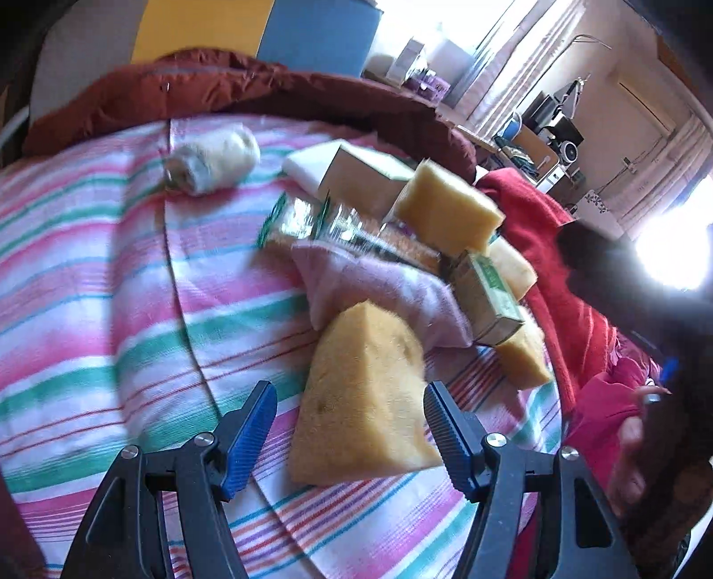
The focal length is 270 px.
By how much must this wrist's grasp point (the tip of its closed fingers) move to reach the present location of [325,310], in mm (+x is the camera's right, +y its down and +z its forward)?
(-13, -35, 13)

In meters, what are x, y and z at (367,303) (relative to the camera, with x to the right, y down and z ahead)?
(0.008, -0.003, 0.126)

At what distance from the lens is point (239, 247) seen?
0.173 m

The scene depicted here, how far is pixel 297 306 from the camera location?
0.170 m

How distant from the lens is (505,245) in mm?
269

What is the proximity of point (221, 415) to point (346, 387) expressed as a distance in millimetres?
65

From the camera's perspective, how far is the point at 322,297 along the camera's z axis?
0.143m

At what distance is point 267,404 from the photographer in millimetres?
103

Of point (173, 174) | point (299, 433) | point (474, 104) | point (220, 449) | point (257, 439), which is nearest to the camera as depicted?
point (220, 449)

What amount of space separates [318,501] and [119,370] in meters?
0.127

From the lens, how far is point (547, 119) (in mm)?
1442

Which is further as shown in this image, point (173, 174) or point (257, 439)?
point (173, 174)

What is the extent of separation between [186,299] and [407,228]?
0.540 feet

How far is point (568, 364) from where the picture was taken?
0.267m

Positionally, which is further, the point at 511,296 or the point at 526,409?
the point at 526,409

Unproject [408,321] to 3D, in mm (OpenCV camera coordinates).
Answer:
(30, 6, 140)

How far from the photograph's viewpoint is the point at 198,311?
138 mm

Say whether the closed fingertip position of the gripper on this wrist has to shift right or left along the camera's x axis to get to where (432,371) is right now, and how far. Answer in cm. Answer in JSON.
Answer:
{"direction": "right", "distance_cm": 5.9}

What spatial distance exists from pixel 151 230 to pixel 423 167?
0.208 m

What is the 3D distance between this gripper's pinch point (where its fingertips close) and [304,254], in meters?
0.073

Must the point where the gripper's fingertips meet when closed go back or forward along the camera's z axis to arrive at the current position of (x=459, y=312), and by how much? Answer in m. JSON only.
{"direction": "forward", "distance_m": 0.025}

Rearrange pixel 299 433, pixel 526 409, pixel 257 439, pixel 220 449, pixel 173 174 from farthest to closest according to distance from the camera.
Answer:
1. pixel 526 409
2. pixel 173 174
3. pixel 299 433
4. pixel 257 439
5. pixel 220 449

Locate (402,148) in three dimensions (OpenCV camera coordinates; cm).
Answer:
(8.6, -26.9, 39.1)

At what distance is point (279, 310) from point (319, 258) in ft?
0.139

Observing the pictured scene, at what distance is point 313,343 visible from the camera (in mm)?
161

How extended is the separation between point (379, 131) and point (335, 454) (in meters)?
0.459

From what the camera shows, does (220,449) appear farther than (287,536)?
No
